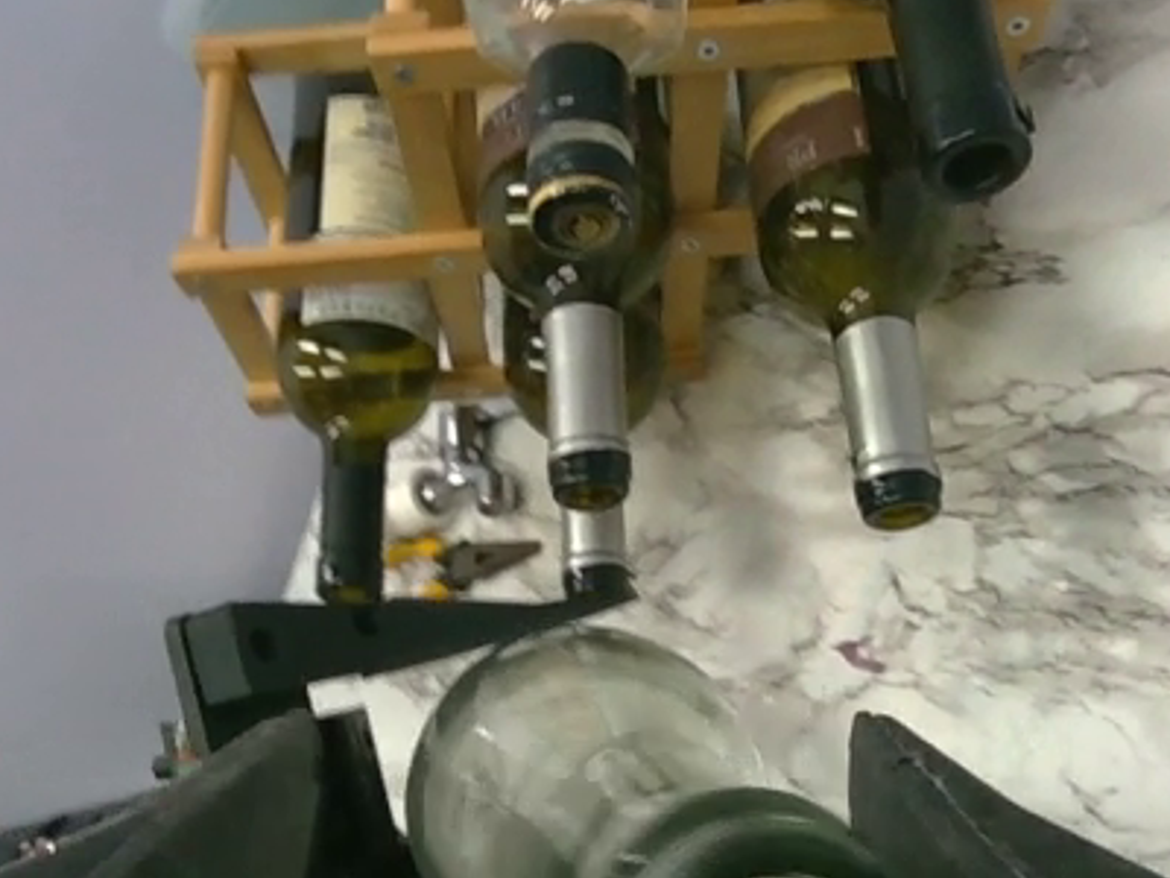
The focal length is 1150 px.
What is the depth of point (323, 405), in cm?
51.3
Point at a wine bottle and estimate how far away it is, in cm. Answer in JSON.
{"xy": [361, 361], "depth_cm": 51.0}
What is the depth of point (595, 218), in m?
0.303
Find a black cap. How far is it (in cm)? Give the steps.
Position in the image: (899, 498)
Edge pixels: (858, 500), (940, 500)
Span in the image = 940 − 858 = 82 px
True span ≈ 2.7 cm
Distance = focal length × true span / span in the image = 1150 × 2.7 / 82 = 37.9 cm
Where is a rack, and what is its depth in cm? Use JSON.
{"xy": [419, 51], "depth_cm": 37.9}
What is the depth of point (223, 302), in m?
0.511
